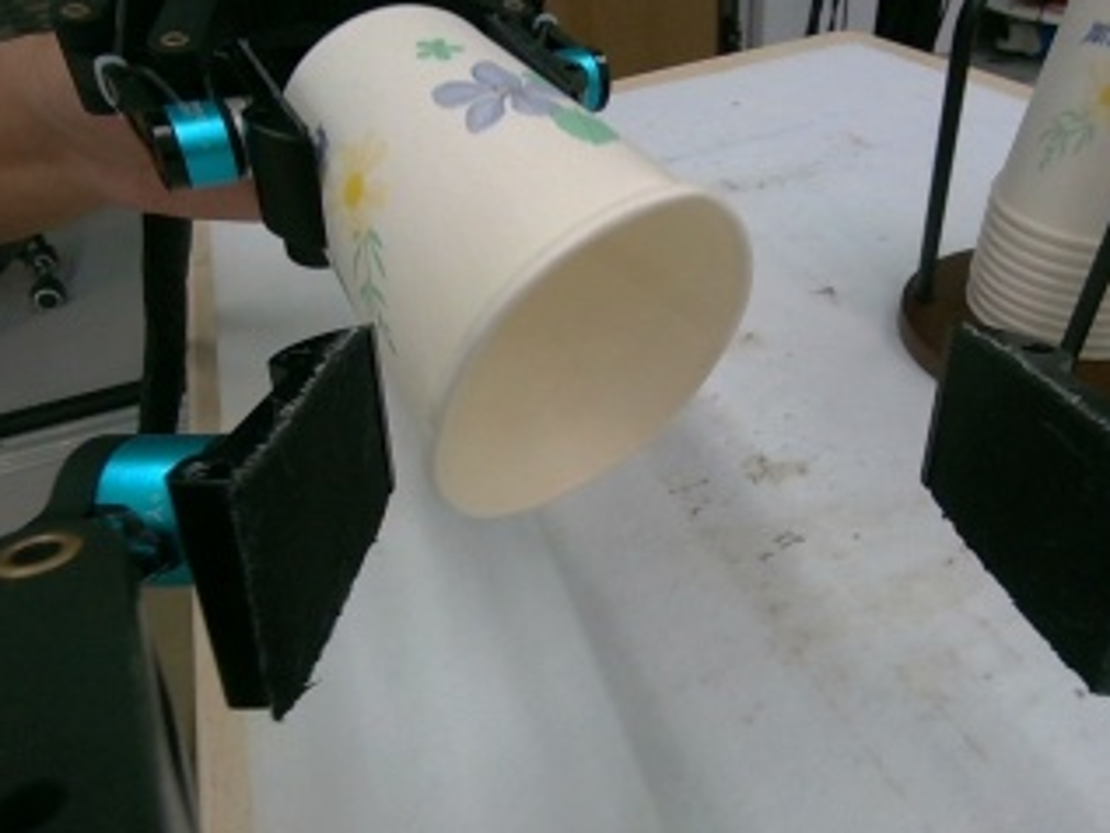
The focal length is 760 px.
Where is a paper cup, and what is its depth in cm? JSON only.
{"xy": [544, 264], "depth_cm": 10.8}
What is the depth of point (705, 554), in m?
0.232
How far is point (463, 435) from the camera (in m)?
0.114
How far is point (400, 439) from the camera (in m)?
0.286
